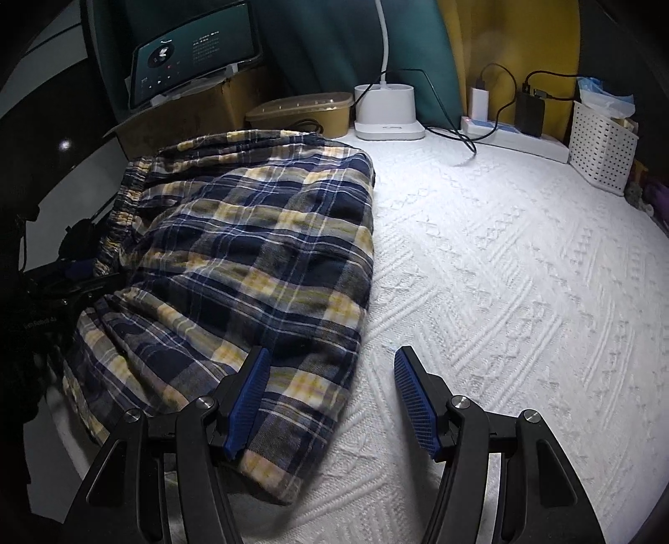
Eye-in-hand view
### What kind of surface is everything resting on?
A textured, quilted cloth cover

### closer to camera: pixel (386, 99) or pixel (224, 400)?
Pixel (224, 400)

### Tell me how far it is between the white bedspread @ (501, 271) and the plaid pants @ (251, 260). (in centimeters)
16.2 cm

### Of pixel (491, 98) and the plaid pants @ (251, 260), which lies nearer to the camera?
The plaid pants @ (251, 260)

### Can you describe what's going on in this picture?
A two-fingered gripper is reaching towards a folded plaid garment lying on a textured cloth. Behind it are a screen propped on a cardboard box, a lidded container, a lamp-like base, a power strip with plugs and a perforated basket. Curtains hang at the back.

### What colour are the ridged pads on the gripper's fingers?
The ridged pads are blue.

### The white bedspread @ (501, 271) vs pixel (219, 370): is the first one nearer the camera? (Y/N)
N

